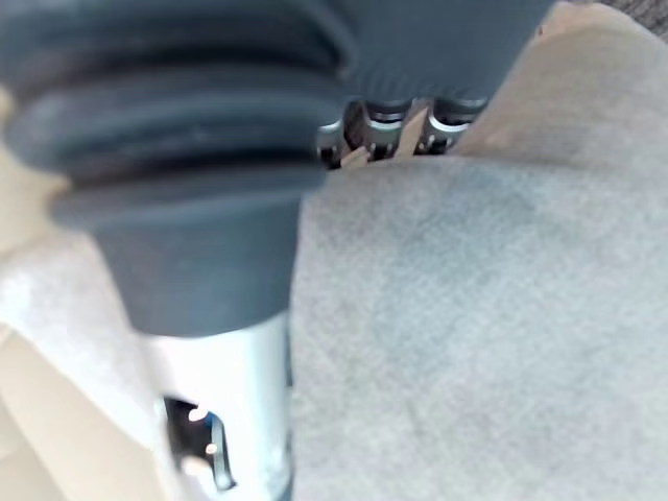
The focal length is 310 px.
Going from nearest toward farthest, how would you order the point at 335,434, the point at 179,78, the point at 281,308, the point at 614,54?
1. the point at 179,78
2. the point at 281,308
3. the point at 335,434
4. the point at 614,54

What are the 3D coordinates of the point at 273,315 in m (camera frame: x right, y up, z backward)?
(-0.012, -0.012, -0.072)

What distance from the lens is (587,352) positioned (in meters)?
0.101

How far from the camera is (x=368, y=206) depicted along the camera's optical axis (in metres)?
0.106

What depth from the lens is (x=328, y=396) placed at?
0.095 metres

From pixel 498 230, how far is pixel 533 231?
14 mm

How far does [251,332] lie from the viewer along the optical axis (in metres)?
0.067

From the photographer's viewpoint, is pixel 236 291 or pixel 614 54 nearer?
pixel 236 291

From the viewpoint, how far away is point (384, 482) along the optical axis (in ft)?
0.309

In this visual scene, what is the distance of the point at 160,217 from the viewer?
0.158 ft

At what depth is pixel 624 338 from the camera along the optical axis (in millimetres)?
105

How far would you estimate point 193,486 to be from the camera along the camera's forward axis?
0.069 meters

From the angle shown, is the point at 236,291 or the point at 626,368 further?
the point at 626,368

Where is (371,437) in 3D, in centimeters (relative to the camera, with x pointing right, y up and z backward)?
(1.4, -5.3, -9.5)

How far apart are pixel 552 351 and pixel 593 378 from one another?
0.015 meters

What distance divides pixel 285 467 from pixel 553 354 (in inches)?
3.49

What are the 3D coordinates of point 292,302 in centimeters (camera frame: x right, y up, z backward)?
(-0.9, -1.1, -8.8)

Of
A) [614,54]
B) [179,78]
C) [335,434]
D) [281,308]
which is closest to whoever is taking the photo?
[179,78]

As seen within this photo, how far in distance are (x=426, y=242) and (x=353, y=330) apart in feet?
0.126

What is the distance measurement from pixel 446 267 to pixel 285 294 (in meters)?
0.059

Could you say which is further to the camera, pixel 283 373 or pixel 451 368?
pixel 451 368

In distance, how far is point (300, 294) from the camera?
0.094 m

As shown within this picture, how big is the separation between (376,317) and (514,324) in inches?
1.78
